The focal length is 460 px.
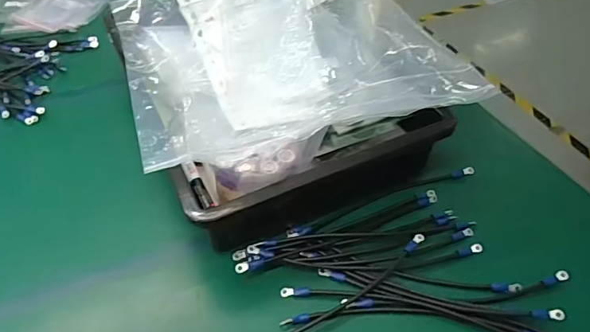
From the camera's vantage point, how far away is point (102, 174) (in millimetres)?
548

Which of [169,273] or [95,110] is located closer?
[169,273]

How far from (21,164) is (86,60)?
22.0cm

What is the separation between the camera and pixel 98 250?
0.483m

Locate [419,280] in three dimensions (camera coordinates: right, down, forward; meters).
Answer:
(0.113, 0.105, 0.436)

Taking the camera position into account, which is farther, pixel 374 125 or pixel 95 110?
pixel 95 110

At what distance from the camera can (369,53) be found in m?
0.557

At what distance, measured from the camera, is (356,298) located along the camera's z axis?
42.3cm

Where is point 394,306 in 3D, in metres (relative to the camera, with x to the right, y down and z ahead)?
(0.088, 0.124, 0.421)

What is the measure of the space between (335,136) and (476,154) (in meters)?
0.170

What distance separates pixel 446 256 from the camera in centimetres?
45.6

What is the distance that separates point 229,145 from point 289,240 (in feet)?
0.365

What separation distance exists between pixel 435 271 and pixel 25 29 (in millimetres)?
747

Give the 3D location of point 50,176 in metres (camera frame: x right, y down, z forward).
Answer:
(-0.297, 0.013, 0.541)

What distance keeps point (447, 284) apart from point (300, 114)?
0.682ft

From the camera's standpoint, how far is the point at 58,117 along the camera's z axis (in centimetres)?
60.6

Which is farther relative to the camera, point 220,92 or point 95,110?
point 95,110

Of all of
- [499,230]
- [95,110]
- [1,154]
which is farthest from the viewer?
[95,110]

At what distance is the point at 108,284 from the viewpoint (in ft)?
1.468

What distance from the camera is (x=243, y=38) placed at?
55.3 centimetres

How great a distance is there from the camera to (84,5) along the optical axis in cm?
83.0

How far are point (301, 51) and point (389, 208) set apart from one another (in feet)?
0.645

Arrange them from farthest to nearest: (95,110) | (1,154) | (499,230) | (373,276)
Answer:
1. (95,110)
2. (1,154)
3. (499,230)
4. (373,276)
